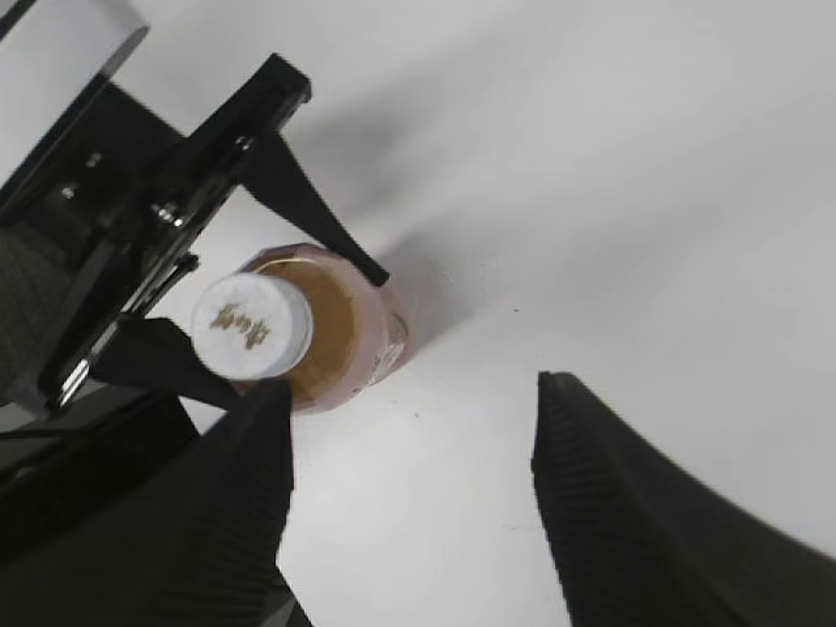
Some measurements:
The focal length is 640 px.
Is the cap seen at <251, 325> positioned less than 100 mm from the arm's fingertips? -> Yep
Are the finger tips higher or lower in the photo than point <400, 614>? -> Higher
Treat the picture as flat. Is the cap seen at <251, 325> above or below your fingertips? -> Above
